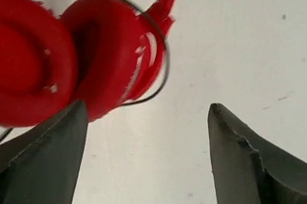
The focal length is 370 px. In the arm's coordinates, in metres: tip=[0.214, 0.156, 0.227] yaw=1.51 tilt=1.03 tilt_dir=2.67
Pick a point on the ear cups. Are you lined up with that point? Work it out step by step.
Ear cups: pixel (2, 59)
Going straight down, the gripper lands at: (65, 99)
Error right in the image: about -0.036 m
Error up in the image: about 0.024 m
Image right, in the arm's axes = (cos(yaw), sin(yaw)) = (cos(1.51), sin(1.51)) = (0.061, 0.998)
Image up, in the arm's axes = (-sin(yaw), cos(yaw)) = (-0.998, 0.061)
Move = error right * image right + error up * image up = -0.036 * (0.061, 0.998) + 0.024 * (-0.998, 0.061) = (-0.026, -0.034) m
Goal = tip + move = (0.214, 0.156) + (-0.026, -0.034) = (0.188, 0.122) m
Distance to move = sqrt((-0.026)^2 + (-0.034)^2) = 0.043 m
Lined up (within 0.02 m)? 0.043 >= 0.02, so no
